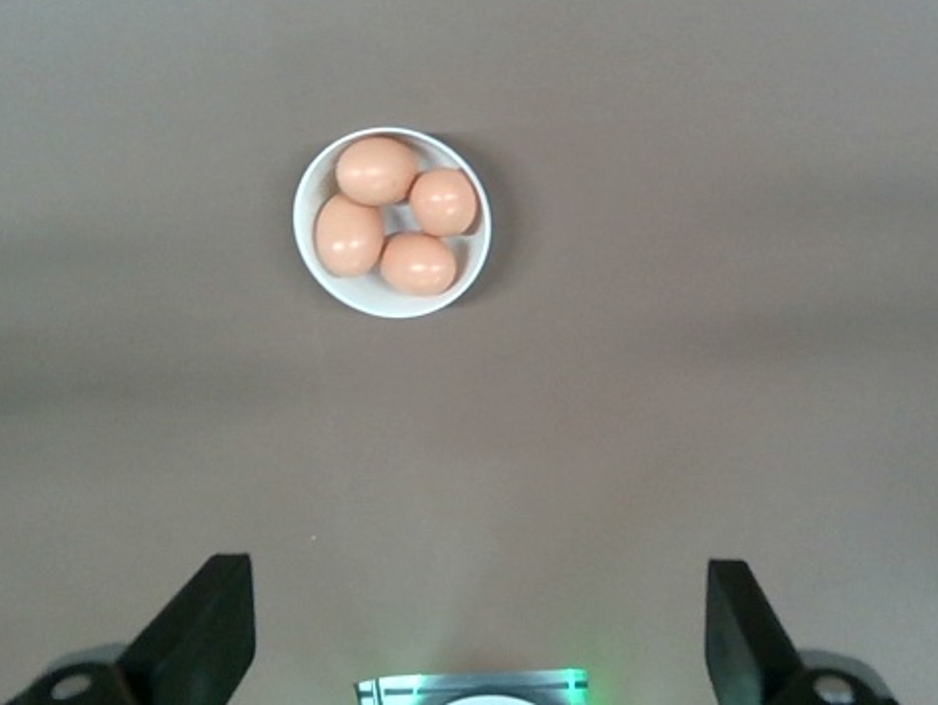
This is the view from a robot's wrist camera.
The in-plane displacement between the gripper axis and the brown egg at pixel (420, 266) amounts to 6 cm to the left and 4 cm up.
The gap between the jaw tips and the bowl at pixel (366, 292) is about 35 cm.
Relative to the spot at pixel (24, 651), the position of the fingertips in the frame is higher.
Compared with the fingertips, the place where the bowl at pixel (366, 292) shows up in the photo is higher.
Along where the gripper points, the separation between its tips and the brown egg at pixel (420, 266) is 32 cm.
